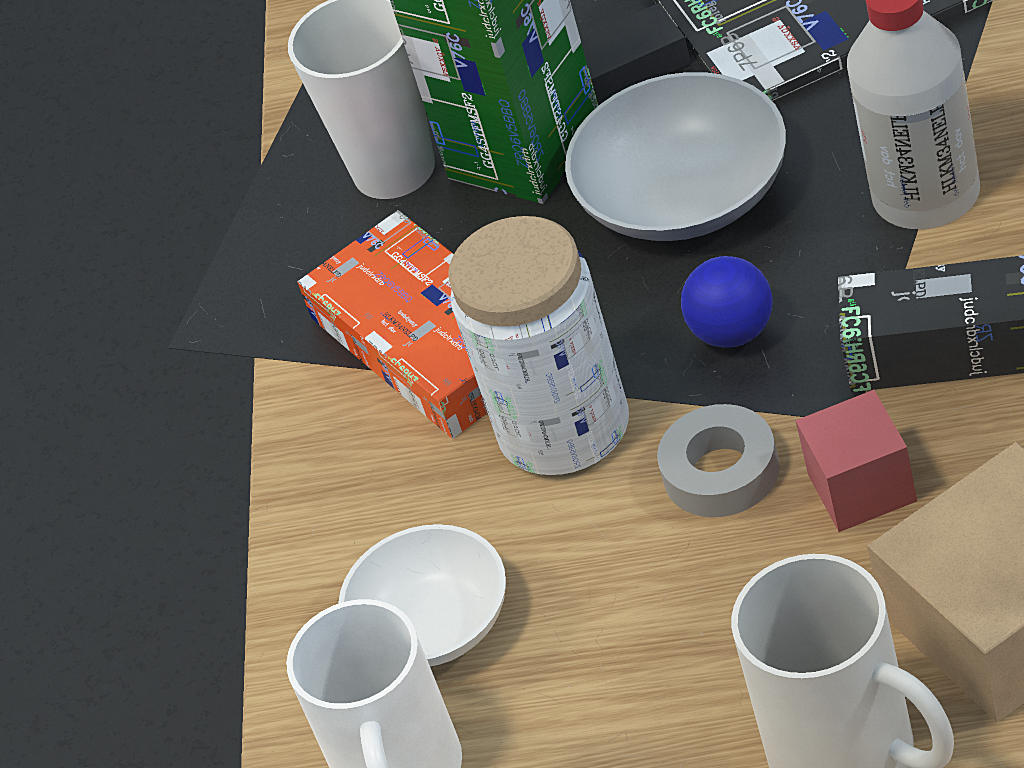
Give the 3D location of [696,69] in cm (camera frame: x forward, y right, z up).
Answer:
(188.3, 11.3, 19.3)

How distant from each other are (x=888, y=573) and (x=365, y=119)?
0.46 metres

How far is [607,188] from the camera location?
71.53 inches

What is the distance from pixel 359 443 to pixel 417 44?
0.24 metres

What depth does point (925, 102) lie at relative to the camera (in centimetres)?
168.1

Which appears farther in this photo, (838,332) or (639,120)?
(639,120)

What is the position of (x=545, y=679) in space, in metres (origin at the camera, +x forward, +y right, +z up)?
(1.598, 0.017, -0.154)

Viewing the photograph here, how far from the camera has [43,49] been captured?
346.9cm

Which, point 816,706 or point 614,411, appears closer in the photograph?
point 816,706

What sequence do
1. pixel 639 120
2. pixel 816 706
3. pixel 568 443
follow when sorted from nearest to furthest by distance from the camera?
pixel 816 706 < pixel 568 443 < pixel 639 120

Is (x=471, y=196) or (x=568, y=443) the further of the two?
(x=471, y=196)

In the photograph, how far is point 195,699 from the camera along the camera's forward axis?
2.79m

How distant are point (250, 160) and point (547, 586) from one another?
5.549 ft

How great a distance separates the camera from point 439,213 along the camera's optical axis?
184.7 cm

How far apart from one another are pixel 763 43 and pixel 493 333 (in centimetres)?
36.1

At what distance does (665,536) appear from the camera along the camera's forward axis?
164.4cm

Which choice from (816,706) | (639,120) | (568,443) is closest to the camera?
(816,706)

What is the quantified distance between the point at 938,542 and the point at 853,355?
0.541 feet

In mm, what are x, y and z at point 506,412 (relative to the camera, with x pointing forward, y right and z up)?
(1652, -3, -15)

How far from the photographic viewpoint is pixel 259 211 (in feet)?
6.18

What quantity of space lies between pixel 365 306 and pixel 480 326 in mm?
168

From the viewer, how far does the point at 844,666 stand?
4.674 ft

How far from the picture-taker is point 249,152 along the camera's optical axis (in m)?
3.28
